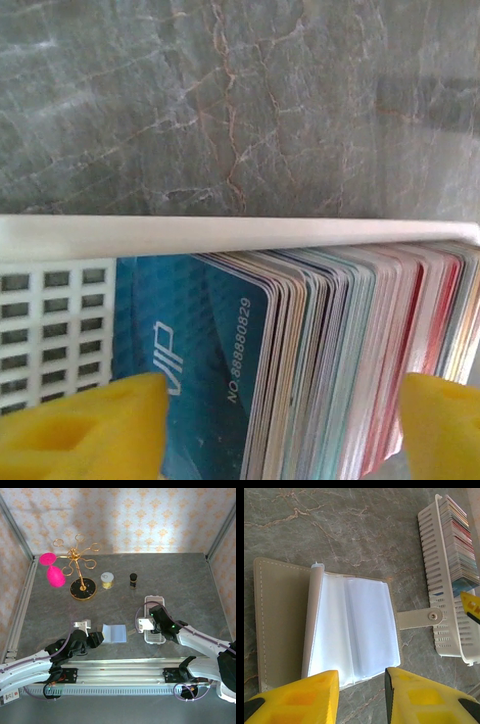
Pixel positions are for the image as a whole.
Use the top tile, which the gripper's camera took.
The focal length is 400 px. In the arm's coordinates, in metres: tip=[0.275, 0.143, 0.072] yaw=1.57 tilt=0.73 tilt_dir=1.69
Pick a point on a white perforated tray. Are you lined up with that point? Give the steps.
White perforated tray: at (35, 306)
Spot straight below the gripper: (279, 387)
Error right in the picture ≈ -0.038 m
Error up in the picture ≈ 0.013 m
Picture right, in the arm's axes = (cos(yaw), sin(yaw)) = (cos(1.57), sin(1.57)) = (0.001, 1.000)
Picture up, in the arm's axes = (-sin(yaw), cos(yaw)) = (-1.000, 0.001)
Move = error right · picture right + error up · picture up = -0.038 · (0.001, 1.000) + 0.013 · (-1.000, 0.001) = (-0.013, -0.038) m
Target = tip + move = (0.275, 0.143) + (-0.013, -0.038) = (0.262, 0.105) m
Length of the move = √((-0.013)² + (-0.038)²) = 0.040 m
Lined up (within 0.02 m)? 0.040 ≥ 0.02, so no
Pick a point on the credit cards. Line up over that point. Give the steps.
Credit cards: at (362, 337)
Spot straight below the gripper: (279, 387)
Error right in the picture ≈ 0.031 m
Error up in the picture ≈ 0.000 m
Picture right, in the arm's axes = (cos(yaw), sin(yaw)) = (cos(1.57), sin(1.57)) = (0.001, 1.000)
Picture up, in the arm's axes = (-sin(yaw), cos(yaw)) = (-1.000, 0.001)
Move = error right · picture right + error up · picture up = 0.031 · (0.001, 1.000) + 0.000 · (-1.000, 0.001) = (0.000, 0.031) m
Target = tip + move = (0.275, 0.143) + (0.000, 0.031) = (0.275, 0.174) m
Length of the move = √(0.000² + 0.031²) = 0.031 m
Lined up before the move (within 0.02 m)? 0.031 ≥ 0.02, so no
